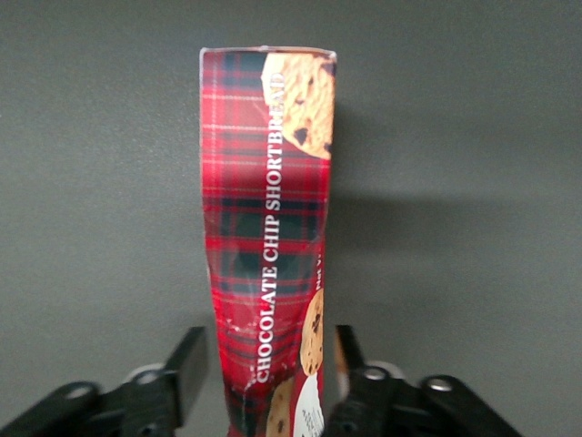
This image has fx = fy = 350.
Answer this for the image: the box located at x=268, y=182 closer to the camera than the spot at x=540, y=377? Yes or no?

Yes.

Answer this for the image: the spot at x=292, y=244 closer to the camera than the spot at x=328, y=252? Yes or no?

Yes.

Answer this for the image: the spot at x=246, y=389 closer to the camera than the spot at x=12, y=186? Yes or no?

Yes.

